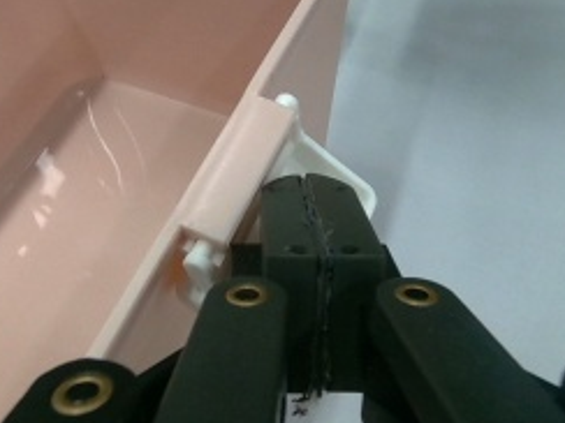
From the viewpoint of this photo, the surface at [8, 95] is 9 inches away.
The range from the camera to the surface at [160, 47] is 9 inches.
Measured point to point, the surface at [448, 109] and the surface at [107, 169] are 7 inches apart.
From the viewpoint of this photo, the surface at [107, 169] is 10 inches away.
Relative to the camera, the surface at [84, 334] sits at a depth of 8 inches.
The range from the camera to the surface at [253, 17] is 8 inches.
